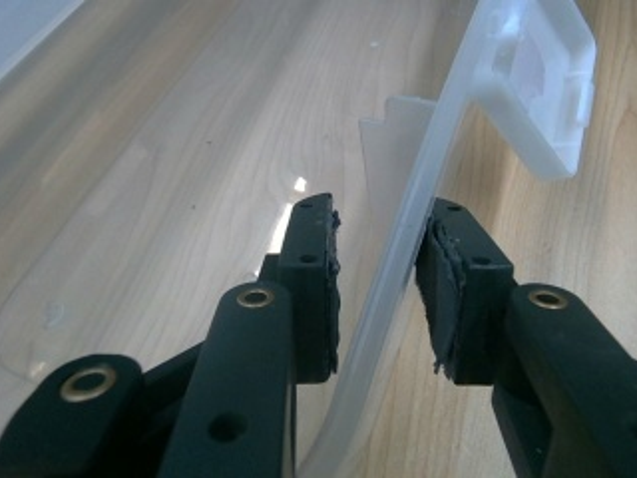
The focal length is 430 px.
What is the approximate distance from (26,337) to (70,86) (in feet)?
0.55

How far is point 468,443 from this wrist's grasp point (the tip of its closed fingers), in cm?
8.6

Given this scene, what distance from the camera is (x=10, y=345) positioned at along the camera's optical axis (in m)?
0.20

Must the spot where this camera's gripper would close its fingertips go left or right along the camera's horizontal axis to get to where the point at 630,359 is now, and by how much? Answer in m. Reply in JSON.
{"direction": "right", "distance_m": 0.026}

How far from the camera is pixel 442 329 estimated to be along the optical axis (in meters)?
0.09

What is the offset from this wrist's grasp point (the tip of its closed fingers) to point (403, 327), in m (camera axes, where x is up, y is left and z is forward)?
(-0.033, -0.017, 0.060)

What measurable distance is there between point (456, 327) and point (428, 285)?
0.02 metres

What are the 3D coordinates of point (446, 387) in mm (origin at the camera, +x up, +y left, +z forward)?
(-55, -48, 157)

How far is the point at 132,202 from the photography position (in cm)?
22.7

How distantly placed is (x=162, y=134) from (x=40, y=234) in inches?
3.15

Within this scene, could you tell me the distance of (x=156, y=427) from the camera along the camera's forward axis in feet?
0.21

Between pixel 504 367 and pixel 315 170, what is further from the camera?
pixel 315 170

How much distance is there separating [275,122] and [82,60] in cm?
15.6

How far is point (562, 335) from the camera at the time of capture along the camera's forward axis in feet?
0.21

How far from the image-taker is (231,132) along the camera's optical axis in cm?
24.0

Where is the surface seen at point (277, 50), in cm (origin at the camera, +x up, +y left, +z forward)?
(11.7, 2.5, 27.1)

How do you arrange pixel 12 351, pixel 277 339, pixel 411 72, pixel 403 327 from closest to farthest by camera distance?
pixel 277 339, pixel 403 327, pixel 12 351, pixel 411 72

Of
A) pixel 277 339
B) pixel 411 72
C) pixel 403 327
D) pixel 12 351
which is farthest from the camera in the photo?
pixel 411 72

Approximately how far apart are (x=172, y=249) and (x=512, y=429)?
0.570 ft

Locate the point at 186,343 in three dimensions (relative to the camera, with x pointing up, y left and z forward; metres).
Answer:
(-0.043, 0.055, 0.183)

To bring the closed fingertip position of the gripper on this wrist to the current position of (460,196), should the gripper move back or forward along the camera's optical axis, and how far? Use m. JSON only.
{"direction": "forward", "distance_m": 0.087}

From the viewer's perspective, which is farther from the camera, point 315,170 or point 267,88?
point 267,88

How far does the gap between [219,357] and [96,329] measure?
15.6 centimetres

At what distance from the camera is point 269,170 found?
223 mm

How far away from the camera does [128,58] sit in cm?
29.1

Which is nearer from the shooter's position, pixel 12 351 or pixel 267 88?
pixel 12 351

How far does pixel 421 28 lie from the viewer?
261mm
